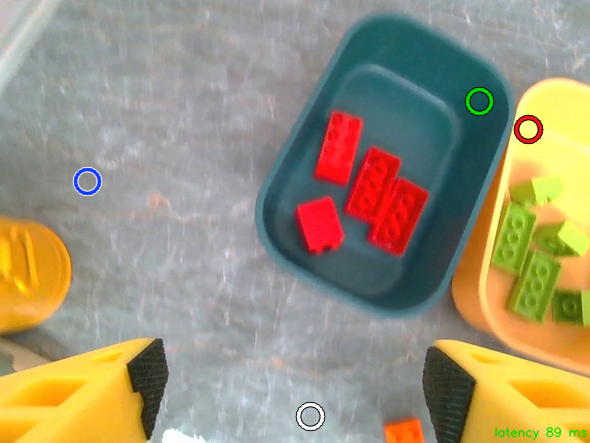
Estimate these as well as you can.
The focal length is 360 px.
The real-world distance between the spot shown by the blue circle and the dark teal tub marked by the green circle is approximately 0.37 meters.
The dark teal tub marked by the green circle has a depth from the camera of 0.34 meters.
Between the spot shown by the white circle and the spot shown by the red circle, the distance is 0.36 meters.
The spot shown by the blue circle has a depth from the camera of 0.32 meters.
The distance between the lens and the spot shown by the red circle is 0.38 meters.
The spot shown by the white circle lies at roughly 0.32 meters from the camera.
